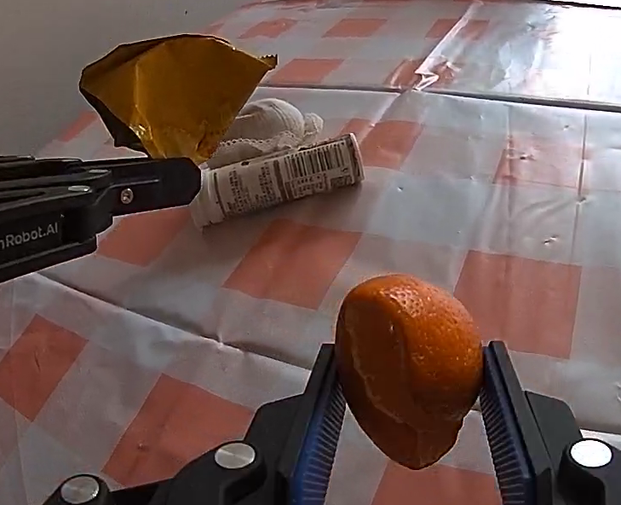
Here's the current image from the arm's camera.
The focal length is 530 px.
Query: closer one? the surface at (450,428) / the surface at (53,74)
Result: surface at (450,428)
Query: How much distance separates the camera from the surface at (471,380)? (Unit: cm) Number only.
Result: 10.2
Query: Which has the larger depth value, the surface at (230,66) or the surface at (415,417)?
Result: surface at (230,66)
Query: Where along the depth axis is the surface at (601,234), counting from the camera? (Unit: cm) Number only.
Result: 23.2
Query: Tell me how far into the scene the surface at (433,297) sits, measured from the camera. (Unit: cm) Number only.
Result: 10.6
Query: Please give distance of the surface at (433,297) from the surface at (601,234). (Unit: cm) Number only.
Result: 17.4
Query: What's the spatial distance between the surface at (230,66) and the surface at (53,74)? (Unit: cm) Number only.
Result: 59.5
